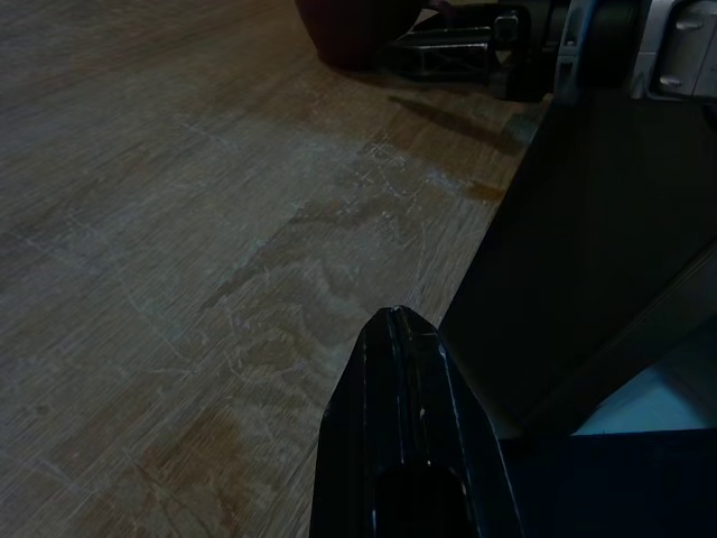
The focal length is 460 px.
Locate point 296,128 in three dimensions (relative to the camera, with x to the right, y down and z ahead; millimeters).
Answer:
(-40, -83, 268)

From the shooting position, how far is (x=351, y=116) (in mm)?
286

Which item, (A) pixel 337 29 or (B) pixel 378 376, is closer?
(B) pixel 378 376

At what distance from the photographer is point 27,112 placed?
0.793 feet

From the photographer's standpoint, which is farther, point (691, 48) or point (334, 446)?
point (691, 48)

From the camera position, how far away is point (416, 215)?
23.1cm

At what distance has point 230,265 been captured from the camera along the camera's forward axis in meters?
0.190

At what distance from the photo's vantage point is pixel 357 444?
69mm

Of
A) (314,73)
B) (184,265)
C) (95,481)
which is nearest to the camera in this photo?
(95,481)

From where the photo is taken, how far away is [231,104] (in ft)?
0.902

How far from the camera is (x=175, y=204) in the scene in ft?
0.687

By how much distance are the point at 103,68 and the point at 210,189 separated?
0.465 ft

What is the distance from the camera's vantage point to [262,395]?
0.505 feet

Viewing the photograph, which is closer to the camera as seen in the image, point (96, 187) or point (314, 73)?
point (96, 187)

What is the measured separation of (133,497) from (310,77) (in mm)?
271

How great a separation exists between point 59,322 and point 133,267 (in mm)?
33

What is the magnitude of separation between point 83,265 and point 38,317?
0.027 m

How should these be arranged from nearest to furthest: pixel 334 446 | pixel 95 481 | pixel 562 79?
1. pixel 334 446
2. pixel 95 481
3. pixel 562 79

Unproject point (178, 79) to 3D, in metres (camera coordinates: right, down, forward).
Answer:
(-0.119, -0.121, 0.289)

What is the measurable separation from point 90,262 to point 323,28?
8.43 inches

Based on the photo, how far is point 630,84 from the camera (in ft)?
0.764

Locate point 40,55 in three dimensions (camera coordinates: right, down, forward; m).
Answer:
(-0.205, -0.135, 0.286)

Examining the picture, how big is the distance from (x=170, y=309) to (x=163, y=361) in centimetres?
2.2
